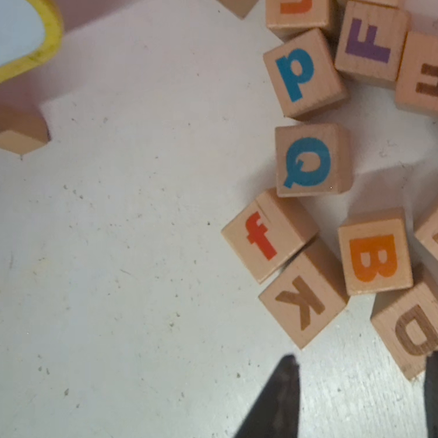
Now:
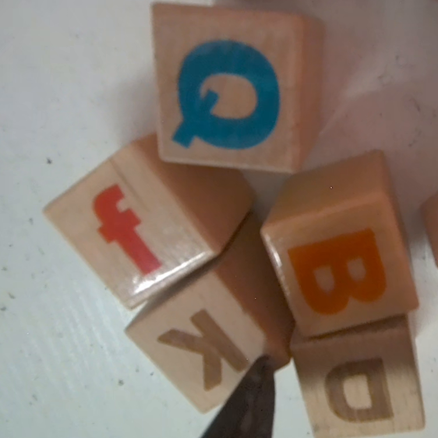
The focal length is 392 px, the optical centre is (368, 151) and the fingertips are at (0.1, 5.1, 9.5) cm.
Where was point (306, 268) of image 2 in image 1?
[356, 252]
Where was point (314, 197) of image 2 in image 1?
[353, 213]
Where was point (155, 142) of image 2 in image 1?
[275, 189]
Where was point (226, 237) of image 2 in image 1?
[309, 237]
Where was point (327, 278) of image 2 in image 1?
[366, 259]
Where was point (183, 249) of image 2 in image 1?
[289, 243]
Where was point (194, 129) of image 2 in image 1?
[293, 178]
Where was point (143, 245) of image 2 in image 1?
[268, 243]
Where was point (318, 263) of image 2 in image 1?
[363, 250]
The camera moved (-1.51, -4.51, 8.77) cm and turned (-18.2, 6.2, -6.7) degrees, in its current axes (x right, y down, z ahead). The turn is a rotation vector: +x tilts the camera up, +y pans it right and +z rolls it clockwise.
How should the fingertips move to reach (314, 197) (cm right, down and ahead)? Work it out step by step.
In image 1: (353, 213)
Lens distortion: small
With the camera's turn undone = (353, 213) rotated by (18.2, -6.2, 6.7) degrees = (310, 83)
Disparity in y = 83 - 197 = -114 px
Pixels from centre = 83 - 151 = -68 px
Depth = (focal length × move down - pixels from centre × move ahead) / disparity = (392 × (-4.51) - (-68) × 8.77) / (-114) = (-1767.92 - (-596.36)) / (-114) = -1171.56 / (-114) = 10.3 cm
Right of the camera = (x - centre x) × depth / focal length = (314 - 368) × 10.3 / 392 = -1.4 cm
Down from the camera = (y - centre y) × depth / focal length = (197 - 151) × 10.3 / 392 = 1.2 cm
From the fingertips = (right, down, depth) - fingertips = (-1.4, 1.2, 10.3) - (0.1, 5.1, 9.5) = (-1.5, -3.9, 0.8) cm
Would the fingertips close on that exact spot? no
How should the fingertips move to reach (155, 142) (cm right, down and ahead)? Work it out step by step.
In image 1: (275, 189)
Lens distortion: small, but non-square pixels can throw off triangulation
Depth by eye ≈ 8.9 cm
Right of the camera = (x - centre x) × depth / focal length = (155 - 368) × 8.9 / 392 = -4.8 cm
Down from the camera = (y - centre y) × depth / focal length = (142 - 151) × 8.9 / 392 = -0.2 cm
From the fingertips = (right, down, depth) - fingertips = (-4.8, -0.2, 8.9) - (0.1, 5.1, 9.5) = (-4.9, -5.3, -0.6) cm
Would the fingertips close on that exact spot? no
